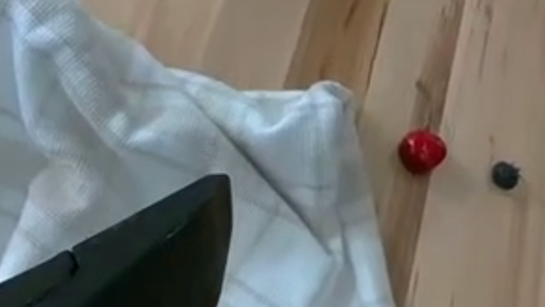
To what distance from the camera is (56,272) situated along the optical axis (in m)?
0.074

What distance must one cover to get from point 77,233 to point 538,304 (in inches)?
8.72

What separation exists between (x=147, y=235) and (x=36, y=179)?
0.625ft

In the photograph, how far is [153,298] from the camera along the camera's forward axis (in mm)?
80

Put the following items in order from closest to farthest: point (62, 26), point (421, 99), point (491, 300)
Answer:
point (62, 26) < point (491, 300) < point (421, 99)

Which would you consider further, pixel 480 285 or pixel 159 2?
pixel 159 2

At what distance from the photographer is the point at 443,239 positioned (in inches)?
11.97

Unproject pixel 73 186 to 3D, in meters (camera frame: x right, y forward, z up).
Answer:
(-0.077, 0.256, -0.012)

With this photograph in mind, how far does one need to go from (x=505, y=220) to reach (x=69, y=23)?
0.228 m

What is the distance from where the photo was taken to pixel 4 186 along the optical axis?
0.847ft

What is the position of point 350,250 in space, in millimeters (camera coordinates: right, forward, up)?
(37, 282, -45)

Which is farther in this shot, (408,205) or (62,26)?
(408,205)

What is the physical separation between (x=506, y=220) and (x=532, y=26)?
0.121 metres

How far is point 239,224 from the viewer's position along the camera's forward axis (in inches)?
10.72

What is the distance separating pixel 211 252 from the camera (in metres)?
0.098

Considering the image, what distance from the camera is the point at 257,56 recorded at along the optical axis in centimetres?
32.0

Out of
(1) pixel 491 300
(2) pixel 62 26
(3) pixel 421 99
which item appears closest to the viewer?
(2) pixel 62 26

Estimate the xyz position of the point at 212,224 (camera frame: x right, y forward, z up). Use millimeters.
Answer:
(-9, 98, -11)

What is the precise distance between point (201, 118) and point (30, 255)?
0.081m

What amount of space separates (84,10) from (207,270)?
184 mm

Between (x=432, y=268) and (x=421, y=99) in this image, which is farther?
(x=421, y=99)

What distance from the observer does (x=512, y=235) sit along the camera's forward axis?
30.7 cm

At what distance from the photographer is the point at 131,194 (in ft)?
0.863
